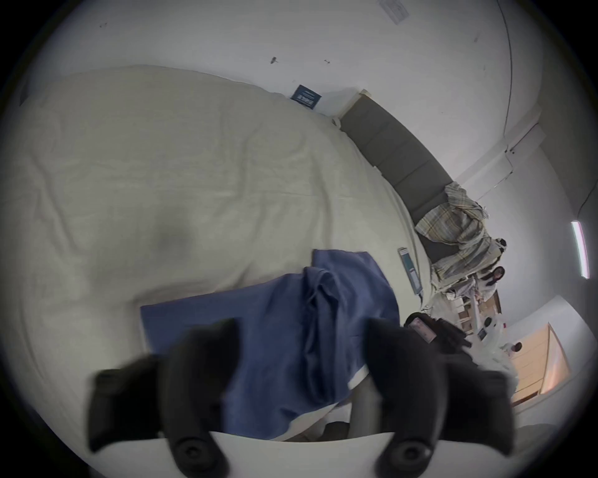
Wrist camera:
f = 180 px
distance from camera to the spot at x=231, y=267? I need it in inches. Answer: The spot at x=231, y=267 appears at a camera distance of 8.4 in.
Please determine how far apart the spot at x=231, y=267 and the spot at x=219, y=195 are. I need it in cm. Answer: As the crow flies, the spot at x=231, y=267 to the spot at x=219, y=195 is 11.4 cm.
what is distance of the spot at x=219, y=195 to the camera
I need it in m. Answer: The spot at x=219, y=195 has a depth from the camera of 0.248 m.
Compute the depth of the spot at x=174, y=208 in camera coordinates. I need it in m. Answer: Along the camera's viewing axis, the spot at x=174, y=208 is 0.196 m out.
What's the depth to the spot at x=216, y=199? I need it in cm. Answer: The depth of the spot at x=216, y=199 is 24.2 cm.
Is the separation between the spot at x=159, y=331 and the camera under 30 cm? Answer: Yes
